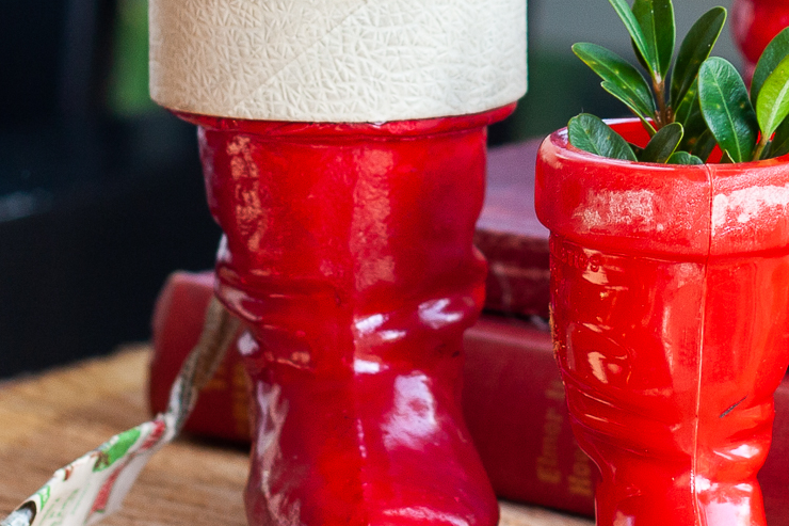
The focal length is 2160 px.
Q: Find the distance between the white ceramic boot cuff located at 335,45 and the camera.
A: 14.3 inches
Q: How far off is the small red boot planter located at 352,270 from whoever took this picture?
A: 14.9 inches
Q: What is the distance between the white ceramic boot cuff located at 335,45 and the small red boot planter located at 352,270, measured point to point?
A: 1.6 inches
